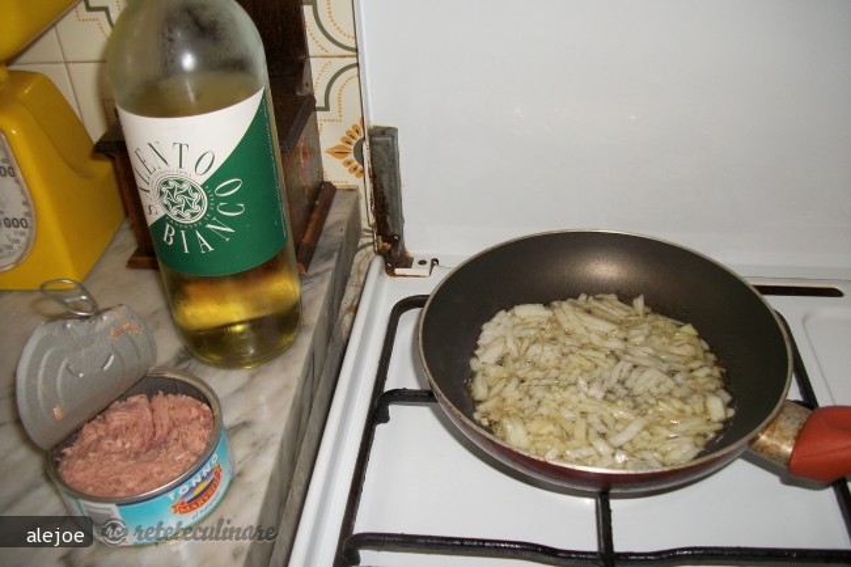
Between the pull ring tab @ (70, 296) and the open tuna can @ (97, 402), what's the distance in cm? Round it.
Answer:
About 7 centimeters, straight-line.
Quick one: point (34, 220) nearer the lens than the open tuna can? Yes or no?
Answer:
no
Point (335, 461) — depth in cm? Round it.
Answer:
Close to 53 centimeters.
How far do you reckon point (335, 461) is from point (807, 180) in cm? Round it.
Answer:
31 centimeters or so.
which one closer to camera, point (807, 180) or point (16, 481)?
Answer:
Point (16, 481), by the look of it.
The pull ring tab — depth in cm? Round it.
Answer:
Maybe 51 centimeters.
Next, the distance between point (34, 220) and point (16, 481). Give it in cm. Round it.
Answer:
My estimate is 15 centimeters.
